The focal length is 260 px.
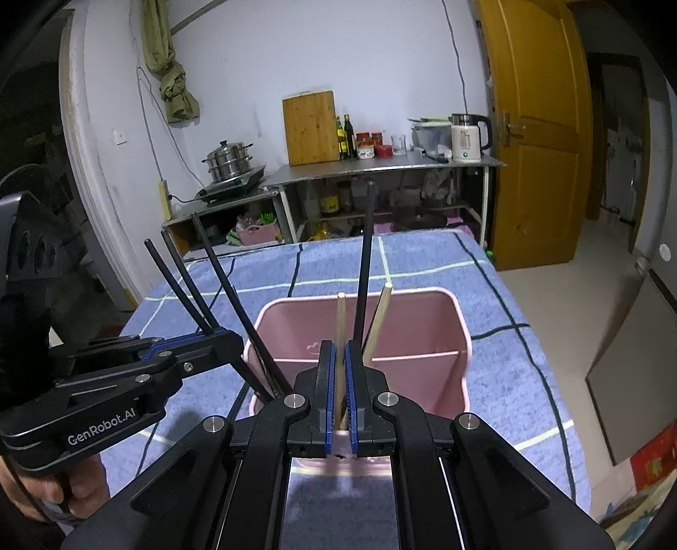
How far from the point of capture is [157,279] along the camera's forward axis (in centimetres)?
120.3

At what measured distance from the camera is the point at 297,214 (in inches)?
54.22

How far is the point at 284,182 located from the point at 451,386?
1159 millimetres

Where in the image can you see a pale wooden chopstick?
(341, 326)

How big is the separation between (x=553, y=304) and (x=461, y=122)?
3.645 feet

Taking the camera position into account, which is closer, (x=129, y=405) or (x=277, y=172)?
(x=129, y=405)

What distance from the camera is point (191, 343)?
12.0 cm

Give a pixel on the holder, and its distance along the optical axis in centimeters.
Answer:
[423, 292], 18.9 centimeters

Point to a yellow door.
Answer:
(542,127)

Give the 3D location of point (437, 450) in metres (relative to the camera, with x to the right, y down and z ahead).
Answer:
(0.030, 0.049, 0.061)

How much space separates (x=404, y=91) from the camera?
3.855 ft

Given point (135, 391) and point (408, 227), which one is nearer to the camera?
point (135, 391)

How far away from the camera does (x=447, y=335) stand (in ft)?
0.591

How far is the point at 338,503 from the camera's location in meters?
0.175

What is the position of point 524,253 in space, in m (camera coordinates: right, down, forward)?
(1.207, -0.201, 1.351)

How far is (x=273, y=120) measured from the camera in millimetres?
1335

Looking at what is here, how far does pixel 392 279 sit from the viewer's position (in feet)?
1.423

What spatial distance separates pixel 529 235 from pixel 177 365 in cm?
176.2

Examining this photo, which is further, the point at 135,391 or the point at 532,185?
the point at 532,185

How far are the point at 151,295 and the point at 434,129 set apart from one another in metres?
1.410

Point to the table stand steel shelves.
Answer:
(381, 169)
